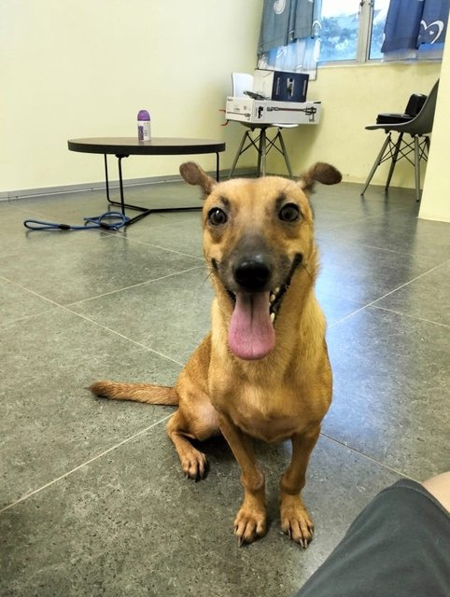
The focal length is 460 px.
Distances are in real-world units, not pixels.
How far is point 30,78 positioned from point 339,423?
4.95 m

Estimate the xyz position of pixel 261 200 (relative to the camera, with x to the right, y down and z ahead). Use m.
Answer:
(0.09, -0.23, 1.07)

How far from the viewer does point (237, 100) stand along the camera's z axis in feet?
19.8

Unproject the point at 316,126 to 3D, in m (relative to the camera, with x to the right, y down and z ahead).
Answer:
(1.39, -2.60, 6.93)

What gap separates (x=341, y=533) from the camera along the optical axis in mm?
1111

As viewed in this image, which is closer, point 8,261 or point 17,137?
point 8,261

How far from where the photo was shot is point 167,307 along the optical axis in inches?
94.1

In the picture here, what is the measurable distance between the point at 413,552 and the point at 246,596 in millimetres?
623

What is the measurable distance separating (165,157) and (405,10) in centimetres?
341

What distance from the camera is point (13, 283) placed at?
8.80ft

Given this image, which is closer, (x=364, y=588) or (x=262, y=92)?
(x=364, y=588)

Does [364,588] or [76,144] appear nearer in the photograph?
[364,588]

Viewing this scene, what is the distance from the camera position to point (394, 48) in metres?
5.67

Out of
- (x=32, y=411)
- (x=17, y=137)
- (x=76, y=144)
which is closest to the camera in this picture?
(x=32, y=411)

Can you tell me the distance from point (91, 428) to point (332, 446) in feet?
2.49

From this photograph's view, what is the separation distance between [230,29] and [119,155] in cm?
393

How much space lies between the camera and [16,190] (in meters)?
5.08

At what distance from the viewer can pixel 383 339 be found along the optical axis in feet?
6.75

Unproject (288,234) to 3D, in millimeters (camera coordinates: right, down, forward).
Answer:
(144, -146, 1051)

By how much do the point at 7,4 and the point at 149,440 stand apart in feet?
16.1

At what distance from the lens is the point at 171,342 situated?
2.02m

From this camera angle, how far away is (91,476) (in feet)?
4.17

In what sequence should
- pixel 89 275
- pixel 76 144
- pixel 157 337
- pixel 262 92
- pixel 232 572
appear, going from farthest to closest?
1. pixel 262 92
2. pixel 76 144
3. pixel 89 275
4. pixel 157 337
5. pixel 232 572
